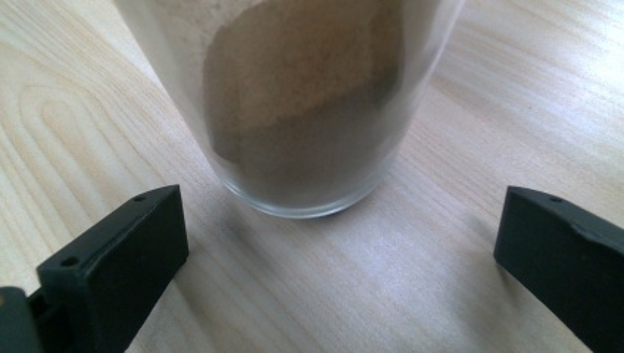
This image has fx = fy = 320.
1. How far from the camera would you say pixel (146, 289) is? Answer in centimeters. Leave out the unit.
7.8
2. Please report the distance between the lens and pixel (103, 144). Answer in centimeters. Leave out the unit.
16.1
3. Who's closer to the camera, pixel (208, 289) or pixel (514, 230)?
pixel (514, 230)
